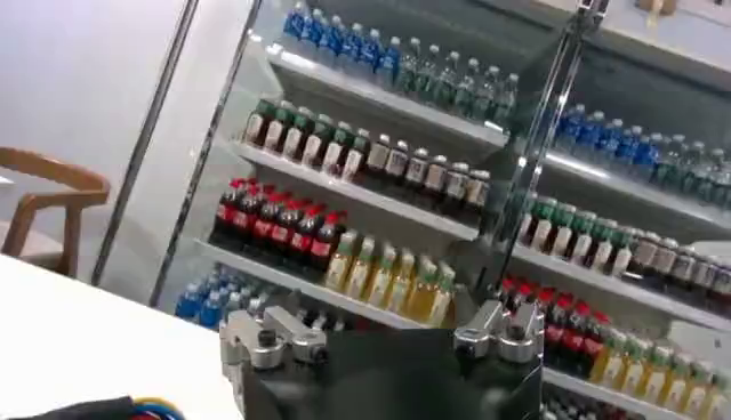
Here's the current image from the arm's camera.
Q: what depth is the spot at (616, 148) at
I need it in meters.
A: 1.32 m
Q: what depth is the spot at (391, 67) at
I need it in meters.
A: 1.30 m
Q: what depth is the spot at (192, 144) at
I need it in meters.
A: 1.85 m
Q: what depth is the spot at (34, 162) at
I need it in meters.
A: 1.52 m
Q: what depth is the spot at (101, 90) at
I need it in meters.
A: 1.87 m
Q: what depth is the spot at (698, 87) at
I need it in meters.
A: 1.19 m
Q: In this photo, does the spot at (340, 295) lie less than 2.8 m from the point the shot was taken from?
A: Yes
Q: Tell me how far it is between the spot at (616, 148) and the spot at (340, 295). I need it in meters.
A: 1.08 m
